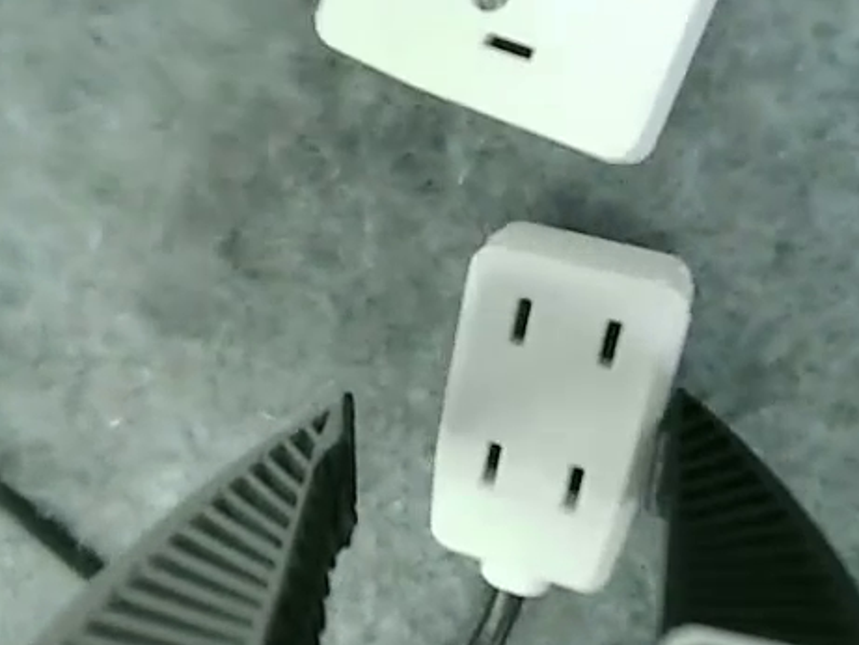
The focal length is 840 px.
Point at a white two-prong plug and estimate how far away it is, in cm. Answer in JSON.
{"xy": [572, 319], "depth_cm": 11.0}
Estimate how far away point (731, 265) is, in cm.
12.7
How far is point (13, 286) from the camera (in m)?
0.154
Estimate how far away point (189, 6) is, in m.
0.138
